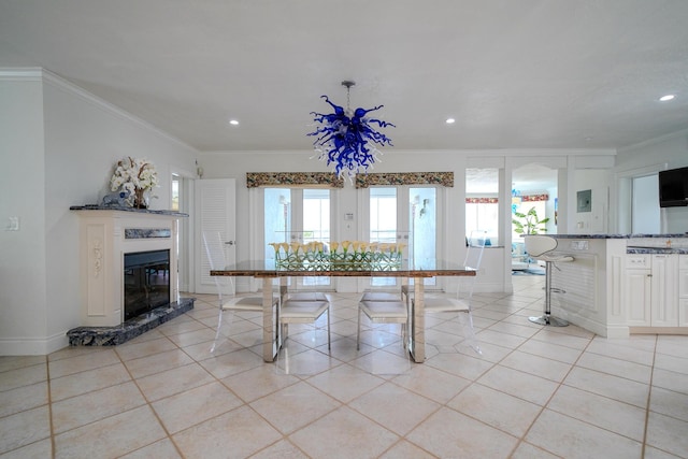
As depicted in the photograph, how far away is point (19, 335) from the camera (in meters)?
2.51

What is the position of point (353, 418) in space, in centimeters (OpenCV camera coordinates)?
(5, 105, 167)

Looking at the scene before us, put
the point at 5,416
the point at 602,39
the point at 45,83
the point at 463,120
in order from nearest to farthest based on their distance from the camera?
the point at 5,416 < the point at 602,39 < the point at 45,83 < the point at 463,120

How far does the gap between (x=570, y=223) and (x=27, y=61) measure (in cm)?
683

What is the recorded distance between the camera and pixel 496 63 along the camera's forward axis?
2350mm

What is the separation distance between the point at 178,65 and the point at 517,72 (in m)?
2.75

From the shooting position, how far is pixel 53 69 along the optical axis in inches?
95.9

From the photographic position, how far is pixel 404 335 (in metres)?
2.70

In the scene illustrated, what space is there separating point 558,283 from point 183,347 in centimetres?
421

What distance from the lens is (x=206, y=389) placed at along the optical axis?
1979 millimetres

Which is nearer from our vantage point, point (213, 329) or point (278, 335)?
point (278, 335)

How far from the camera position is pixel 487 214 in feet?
32.8

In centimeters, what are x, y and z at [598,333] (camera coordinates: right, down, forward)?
(256, 105, 301)

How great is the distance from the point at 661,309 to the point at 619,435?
223 centimetres

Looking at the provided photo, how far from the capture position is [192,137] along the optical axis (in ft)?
13.9

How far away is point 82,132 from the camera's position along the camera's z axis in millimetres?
2832

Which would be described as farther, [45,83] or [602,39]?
[45,83]

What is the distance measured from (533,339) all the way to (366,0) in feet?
10.3

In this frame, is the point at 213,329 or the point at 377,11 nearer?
the point at 377,11

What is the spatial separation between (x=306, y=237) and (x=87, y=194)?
2158 millimetres

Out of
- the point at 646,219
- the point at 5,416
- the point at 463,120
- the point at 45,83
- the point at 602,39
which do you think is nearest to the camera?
the point at 5,416

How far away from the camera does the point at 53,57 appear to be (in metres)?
2.27

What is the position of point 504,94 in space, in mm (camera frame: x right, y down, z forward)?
(1554, -1309, 2891)
